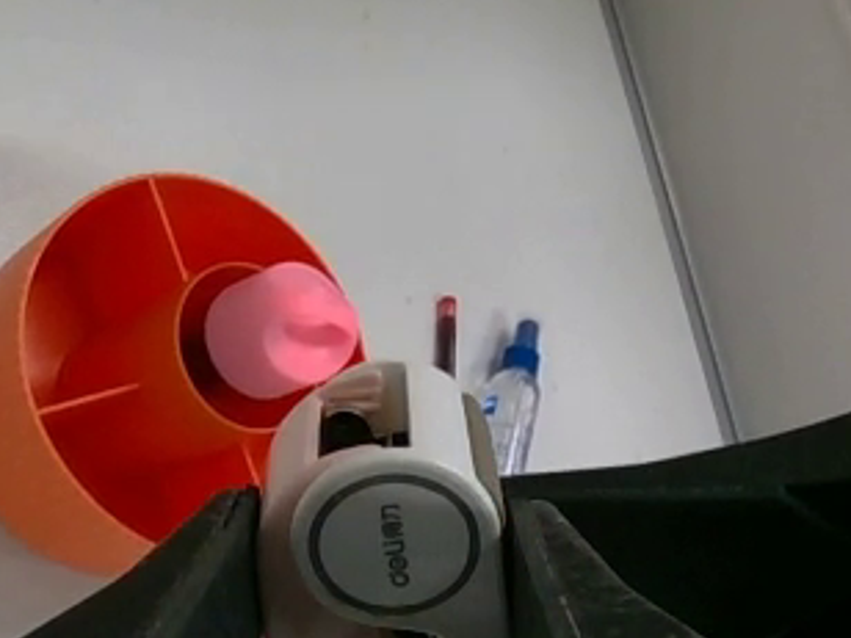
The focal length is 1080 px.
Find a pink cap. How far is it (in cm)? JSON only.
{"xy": [280, 330], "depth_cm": 34.6}
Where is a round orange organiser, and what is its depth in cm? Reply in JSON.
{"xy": [98, 423], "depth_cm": 39.1}
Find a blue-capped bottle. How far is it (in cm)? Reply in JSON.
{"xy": [509, 396], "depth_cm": 62.2}
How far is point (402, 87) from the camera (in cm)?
65.0
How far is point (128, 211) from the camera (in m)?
0.40
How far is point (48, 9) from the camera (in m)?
0.49
